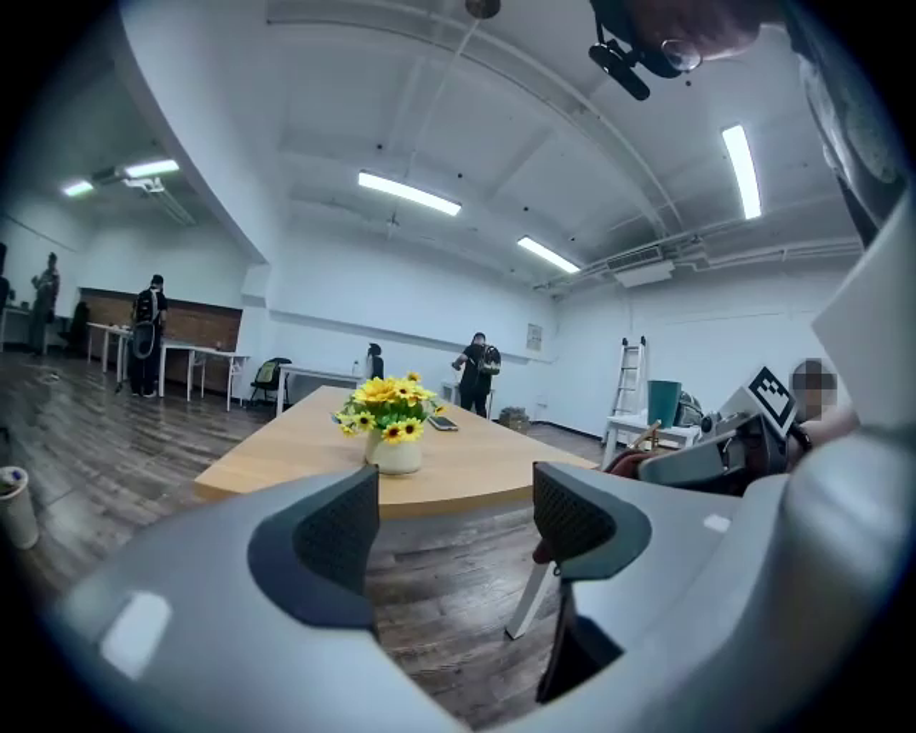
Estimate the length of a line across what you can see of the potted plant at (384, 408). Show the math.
Real span ≈ 15.5 cm
Endpoints: (362, 384), (419, 448)
Span in pixels = √((419 - 362)² + (448 - 384)²) = 86 px
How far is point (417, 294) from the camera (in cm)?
351.7
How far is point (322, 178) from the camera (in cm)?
212.7
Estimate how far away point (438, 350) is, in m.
3.786
